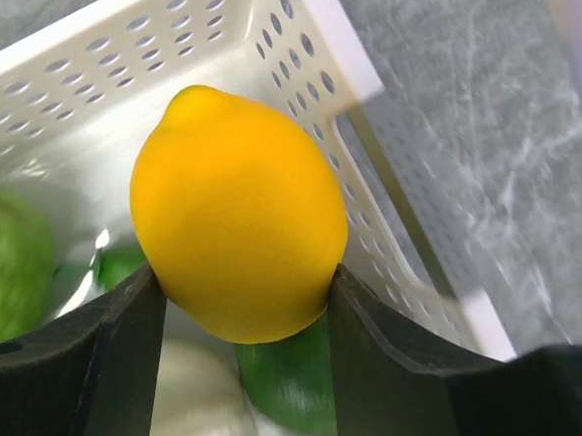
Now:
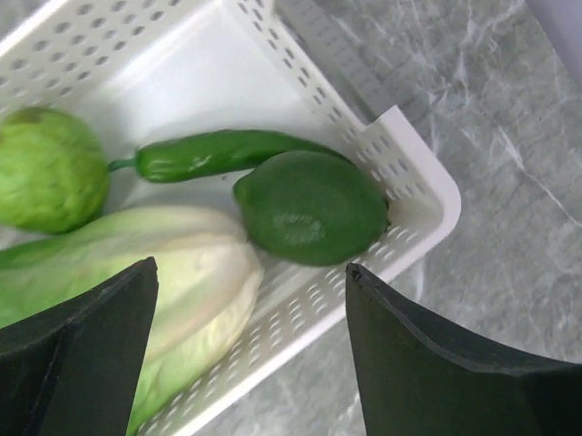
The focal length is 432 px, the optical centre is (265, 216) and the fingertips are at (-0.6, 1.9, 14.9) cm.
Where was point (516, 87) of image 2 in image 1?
[560, 223]
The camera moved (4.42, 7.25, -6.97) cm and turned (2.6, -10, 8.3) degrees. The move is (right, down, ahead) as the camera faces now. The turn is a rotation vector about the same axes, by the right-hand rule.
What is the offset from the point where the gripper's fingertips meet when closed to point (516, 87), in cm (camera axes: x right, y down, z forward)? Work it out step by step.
Same point in image 1: (560, 223)
Lens distortion: small
With the camera's turn undone = (560, 223) rotated by (-2.6, 10, -8.3) degrees = (685, 190)
Shift in x = 685 - 516 = 169 px
Pixels from centre = 685 - 265 = 420 px
Depth = (focal length · move right - pixels from centre · move ahead) / shift = (432 · 4.42 - 420 · (-6.97)) / 169 = (1909.44 - (-2927.4)) / 169 = 4836.84 / 169 = 28.6 cm
Right of the camera ≈ 16.9 cm
Down from the camera ≈ -8.6 cm
From the fingertips = (right, down, depth) - fingertips = (16.9, -8.6, 28.6) - (-0.6, 1.9, 14.9) = (17.5, -10.5, 13.7) cm
Between the fingers? no
